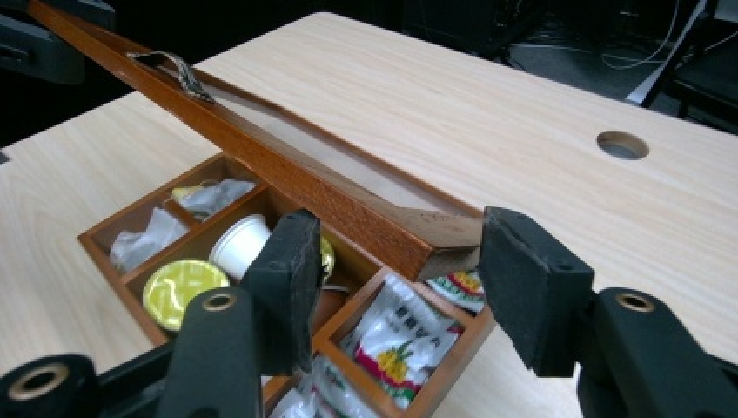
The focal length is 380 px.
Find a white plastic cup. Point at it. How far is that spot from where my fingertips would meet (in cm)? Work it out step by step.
Where the fingertips would meet: pixel (398, 230), depth ≈ 11.2 cm
White plastic cup: pixel (239, 246), depth ≈ 26.8 cm
Forward = object depth - fingertip depth = 26.8 - 11.2 = 15.6 cm
Right of the fingertips ≈ -10.0 cm
Down from the fingertips ≈ 2.0 cm
Total distance = √(forward² + right² + down²) = √(15.6² + (-10.0)² + 2.0²) = 18.6 cm
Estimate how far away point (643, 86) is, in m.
1.564
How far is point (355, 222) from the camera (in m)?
0.082
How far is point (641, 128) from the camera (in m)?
0.414
